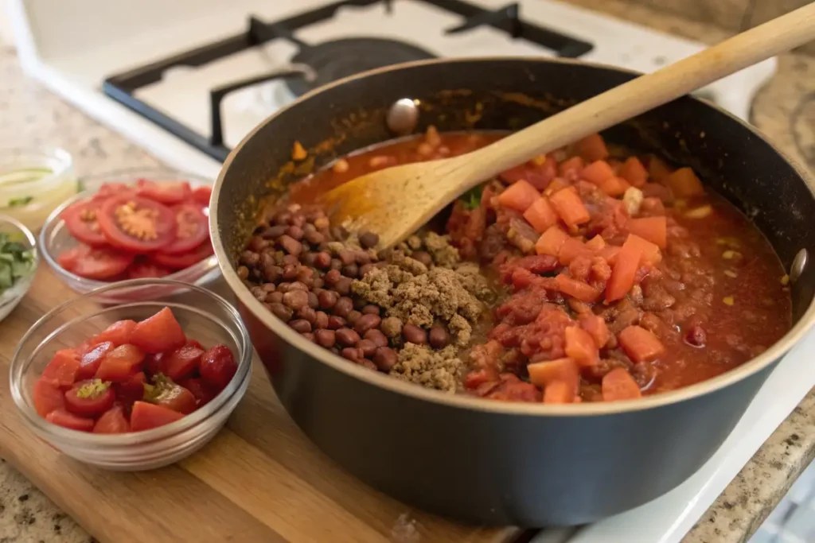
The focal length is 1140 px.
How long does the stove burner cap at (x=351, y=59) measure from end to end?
Roughly 98 millimeters
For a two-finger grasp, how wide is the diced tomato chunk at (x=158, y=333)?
Roughly 25 millimeters
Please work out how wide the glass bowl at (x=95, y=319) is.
Roughly 116 millimeters
